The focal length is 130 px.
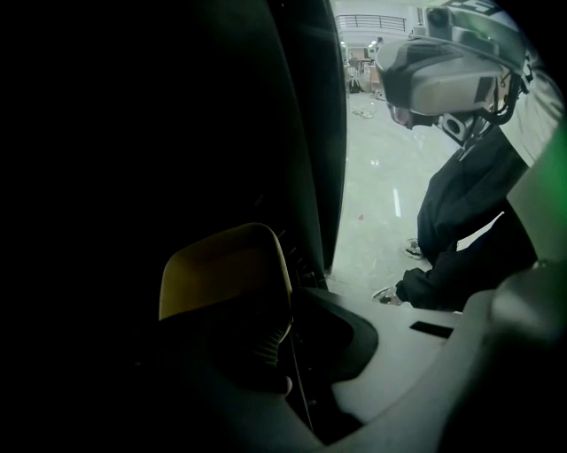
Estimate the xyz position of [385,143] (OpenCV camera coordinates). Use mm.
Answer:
(983, -798, 1017)

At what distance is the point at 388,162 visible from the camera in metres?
0.906

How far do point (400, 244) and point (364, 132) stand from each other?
1292 millimetres

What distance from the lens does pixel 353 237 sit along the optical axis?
686mm

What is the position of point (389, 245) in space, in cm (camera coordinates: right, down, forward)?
(53.8, 10.8, 59.2)

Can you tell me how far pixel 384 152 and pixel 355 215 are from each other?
0.800 meters

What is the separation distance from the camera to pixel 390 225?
0.649m

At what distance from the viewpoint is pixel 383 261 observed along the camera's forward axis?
564mm

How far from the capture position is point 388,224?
0.655 m

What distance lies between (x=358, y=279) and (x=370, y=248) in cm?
17.7

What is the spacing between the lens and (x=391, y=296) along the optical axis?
0.446 m

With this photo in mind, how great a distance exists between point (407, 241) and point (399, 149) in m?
0.973

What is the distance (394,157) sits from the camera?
91.1 centimetres

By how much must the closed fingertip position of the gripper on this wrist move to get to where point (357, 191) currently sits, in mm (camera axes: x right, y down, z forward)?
(487, -283, 737)

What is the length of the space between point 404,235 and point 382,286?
1.018ft

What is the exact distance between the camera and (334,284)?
58.5cm

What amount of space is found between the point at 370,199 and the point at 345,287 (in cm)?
57.9

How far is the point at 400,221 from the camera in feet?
2.085

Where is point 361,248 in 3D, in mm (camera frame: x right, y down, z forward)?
(393, 123, 641)
